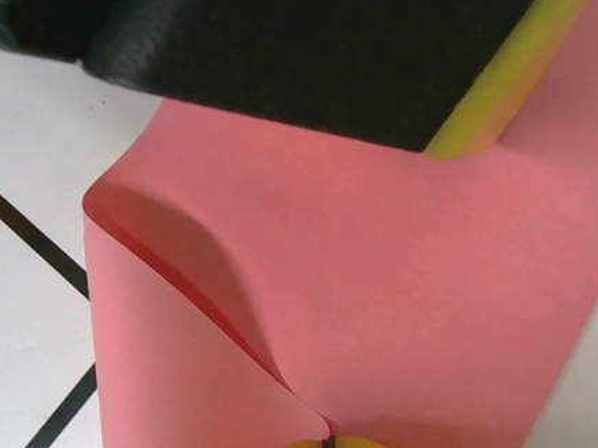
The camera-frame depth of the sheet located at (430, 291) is 10.1 centimeters.
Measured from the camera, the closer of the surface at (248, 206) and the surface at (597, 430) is the surface at (597, 430).
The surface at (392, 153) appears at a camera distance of 11.0 centimeters.
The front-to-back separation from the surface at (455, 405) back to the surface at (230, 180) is 2.1 centimeters.
